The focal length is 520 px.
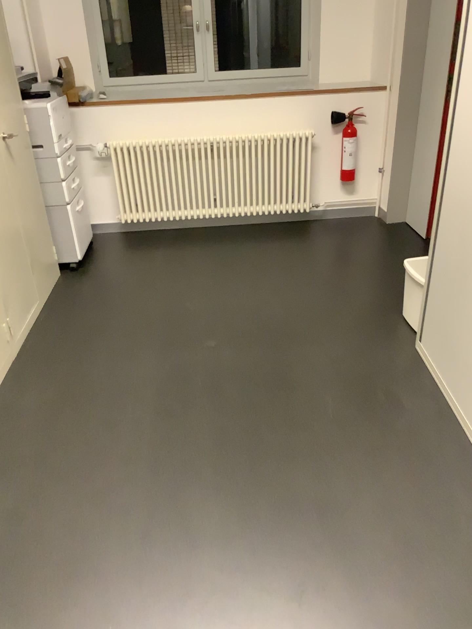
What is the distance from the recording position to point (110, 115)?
381cm

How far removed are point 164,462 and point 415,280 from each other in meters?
1.40

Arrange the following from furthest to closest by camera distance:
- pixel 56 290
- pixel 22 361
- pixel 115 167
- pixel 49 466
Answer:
pixel 115 167
pixel 56 290
pixel 22 361
pixel 49 466

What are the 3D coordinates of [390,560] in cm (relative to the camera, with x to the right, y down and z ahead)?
(46, 74, 154)

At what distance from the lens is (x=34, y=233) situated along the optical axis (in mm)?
2963

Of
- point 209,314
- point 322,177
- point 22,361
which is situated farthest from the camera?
point 322,177

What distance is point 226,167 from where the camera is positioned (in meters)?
3.92

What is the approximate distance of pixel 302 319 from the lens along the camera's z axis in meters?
2.81

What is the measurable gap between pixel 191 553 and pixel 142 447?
0.51 m

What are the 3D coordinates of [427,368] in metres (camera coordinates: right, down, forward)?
(0.86, 0.27, 2.33)

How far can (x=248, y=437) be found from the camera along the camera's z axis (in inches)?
79.4

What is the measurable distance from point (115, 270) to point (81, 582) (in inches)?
88.4

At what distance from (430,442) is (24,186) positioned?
2.37 metres

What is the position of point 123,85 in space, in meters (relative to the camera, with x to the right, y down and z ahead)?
(-0.93, -1.84, 4.34)

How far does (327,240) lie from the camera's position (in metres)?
3.81

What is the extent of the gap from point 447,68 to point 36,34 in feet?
9.57

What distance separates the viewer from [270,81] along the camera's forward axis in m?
4.39

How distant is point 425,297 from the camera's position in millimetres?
2336

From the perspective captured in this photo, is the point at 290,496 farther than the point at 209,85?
No

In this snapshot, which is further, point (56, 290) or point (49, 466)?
point (56, 290)

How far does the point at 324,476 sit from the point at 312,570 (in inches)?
14.5

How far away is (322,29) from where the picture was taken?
4.07 meters

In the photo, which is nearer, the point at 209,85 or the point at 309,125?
the point at 309,125
